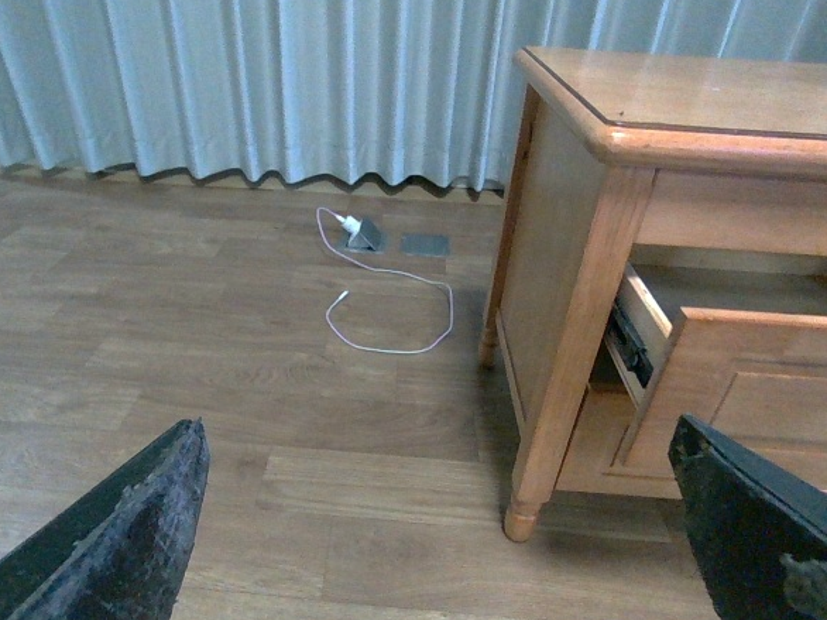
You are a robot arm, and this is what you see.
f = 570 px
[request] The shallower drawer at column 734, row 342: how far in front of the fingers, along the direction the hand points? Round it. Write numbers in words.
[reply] twenty-four centimetres
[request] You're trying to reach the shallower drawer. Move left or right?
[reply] right
